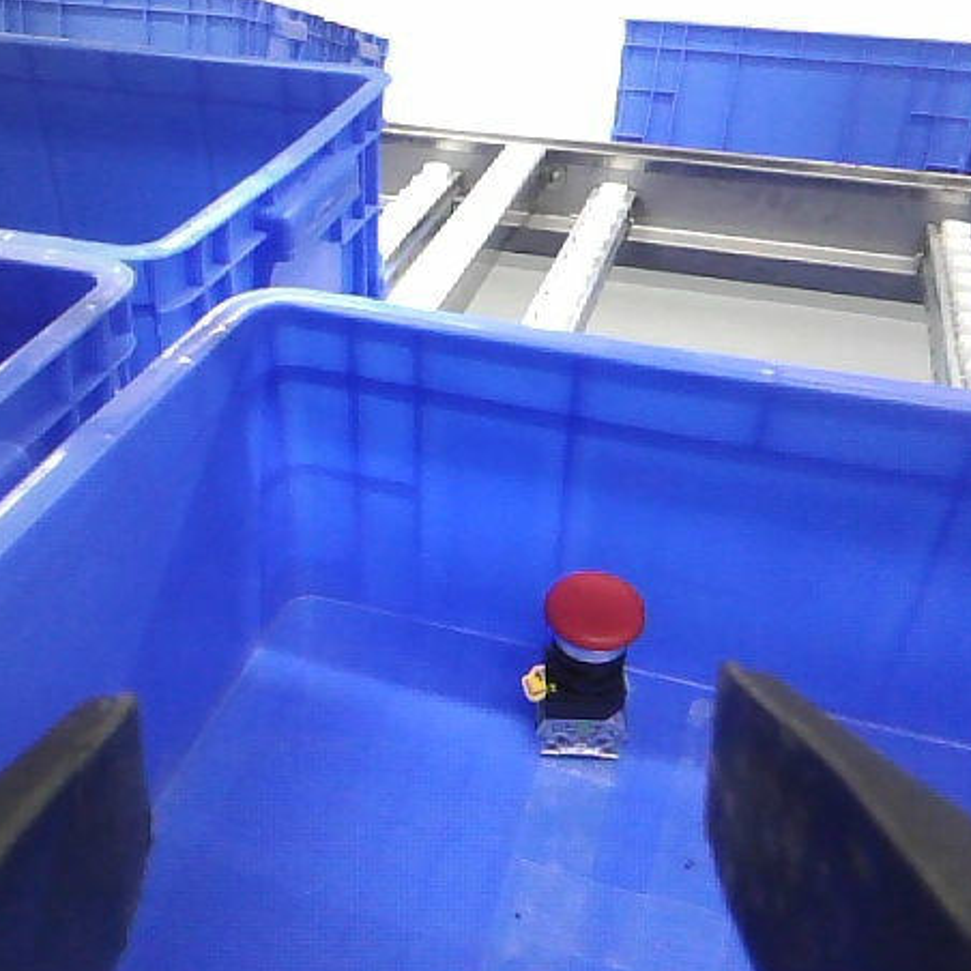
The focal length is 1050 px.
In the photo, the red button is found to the right of the gripper.
